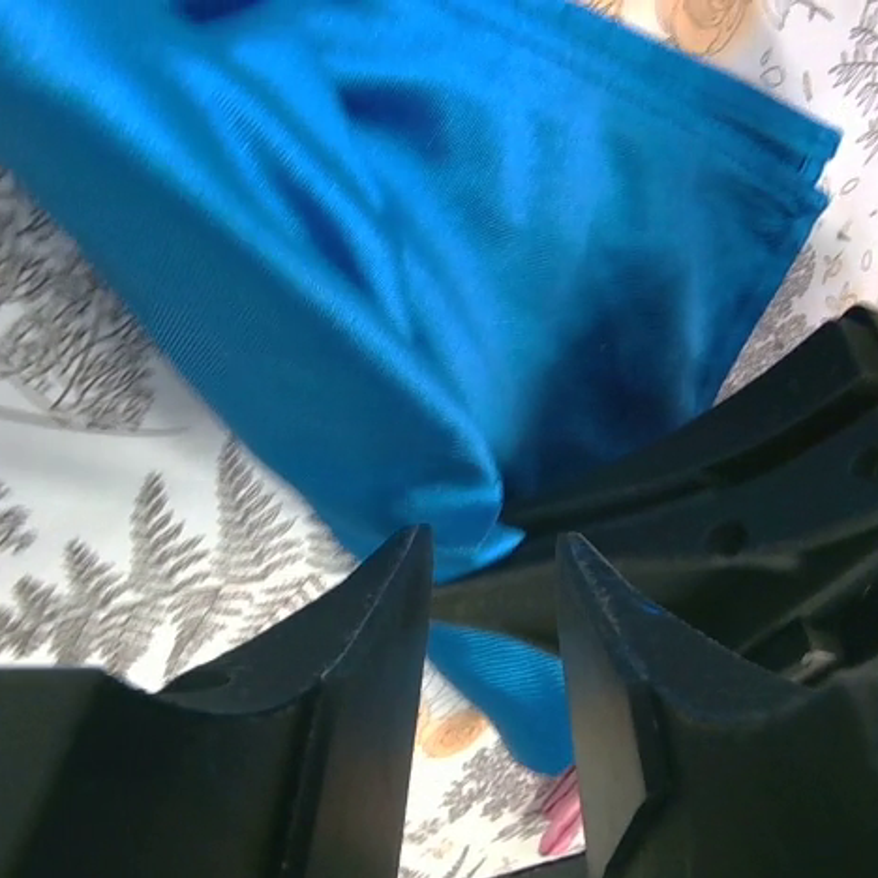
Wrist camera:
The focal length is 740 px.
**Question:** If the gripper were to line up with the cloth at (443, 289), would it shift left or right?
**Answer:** Looks like left.

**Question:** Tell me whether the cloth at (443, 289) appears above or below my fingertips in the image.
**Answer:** In the image, the cloth at (443, 289) is above the fingertips.

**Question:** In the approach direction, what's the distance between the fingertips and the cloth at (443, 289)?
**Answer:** Still 0.052 m.

